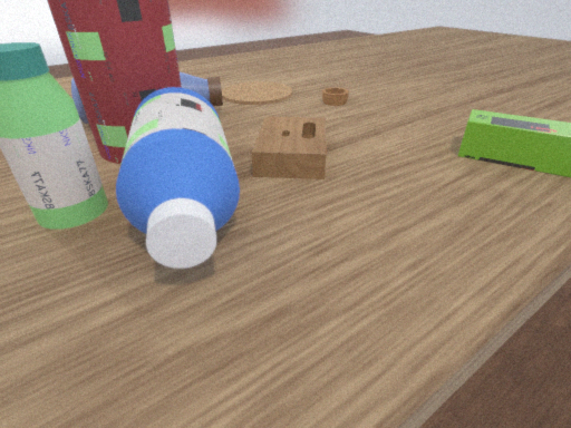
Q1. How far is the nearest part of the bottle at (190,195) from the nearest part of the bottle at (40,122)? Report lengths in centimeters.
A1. approx. 2 centimetres

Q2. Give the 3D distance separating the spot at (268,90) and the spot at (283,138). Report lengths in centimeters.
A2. approx. 20 centimetres

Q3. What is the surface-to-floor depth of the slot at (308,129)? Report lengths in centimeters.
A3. approx. 1 centimetre

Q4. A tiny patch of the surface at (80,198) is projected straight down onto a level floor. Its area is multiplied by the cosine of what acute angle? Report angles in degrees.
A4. approx. 89 degrees

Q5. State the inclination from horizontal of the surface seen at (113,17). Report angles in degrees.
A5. approx. 90 degrees

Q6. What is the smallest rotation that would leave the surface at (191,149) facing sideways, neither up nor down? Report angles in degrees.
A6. approx. 51 degrees

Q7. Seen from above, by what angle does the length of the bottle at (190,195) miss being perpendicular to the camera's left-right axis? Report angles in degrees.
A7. approx. 14 degrees

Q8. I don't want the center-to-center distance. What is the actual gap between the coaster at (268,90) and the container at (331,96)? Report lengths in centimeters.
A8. approx. 4 centimetres

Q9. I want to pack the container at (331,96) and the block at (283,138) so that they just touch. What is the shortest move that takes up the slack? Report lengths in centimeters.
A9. approx. 10 centimetres

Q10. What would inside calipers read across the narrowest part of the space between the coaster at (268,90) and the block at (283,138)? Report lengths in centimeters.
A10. approx. 10 centimetres

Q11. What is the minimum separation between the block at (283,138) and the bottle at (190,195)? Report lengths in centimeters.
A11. approx. 2 centimetres

